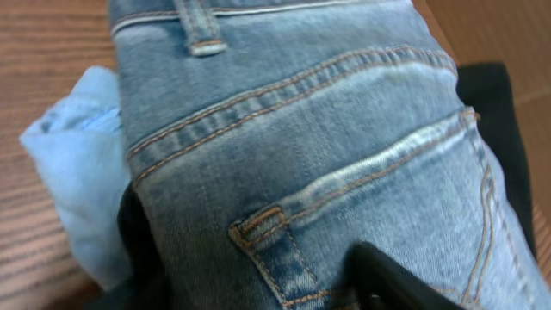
the spot at (448, 236) ↔ the spot at (471, 288) distance (cm)	2.4
nearer item, the spot at (471, 288) vs the spot at (339, 201)	spot at (339, 201)
the spot at (203, 61) z-depth (cm)	9.1
depth of the spot at (548, 220) (cm)	26.5
camera-to-spot at (448, 236) distance (cm)	10.5
depth to the spot at (313, 24) (cm)	11.3
